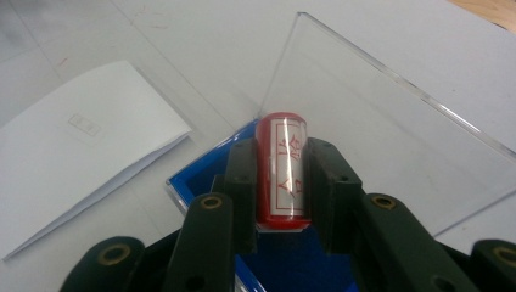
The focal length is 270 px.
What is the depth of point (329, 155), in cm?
8.9
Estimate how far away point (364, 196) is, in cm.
7.2
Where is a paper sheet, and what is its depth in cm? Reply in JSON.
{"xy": [102, 125], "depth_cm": 20.5}
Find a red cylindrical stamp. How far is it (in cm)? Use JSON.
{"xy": [281, 214], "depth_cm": 8.5}
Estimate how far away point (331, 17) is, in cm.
29.6
